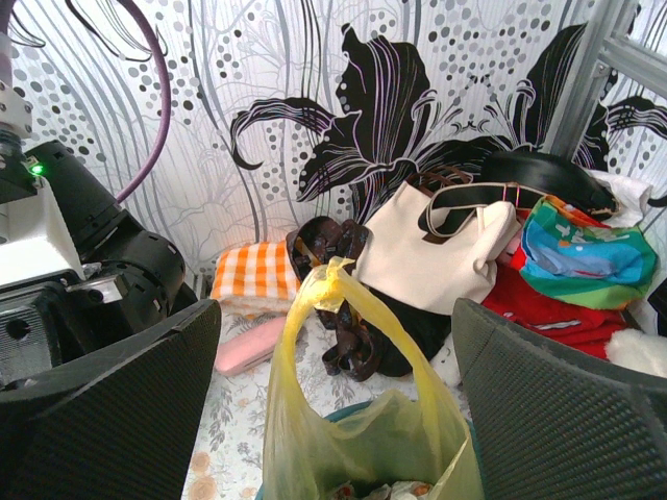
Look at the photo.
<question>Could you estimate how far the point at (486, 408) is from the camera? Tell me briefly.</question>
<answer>About 115mm from the camera.</answer>
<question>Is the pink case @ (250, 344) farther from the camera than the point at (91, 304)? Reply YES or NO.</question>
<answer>YES</answer>
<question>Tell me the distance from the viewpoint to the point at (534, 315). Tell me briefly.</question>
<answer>Around 610mm.</answer>
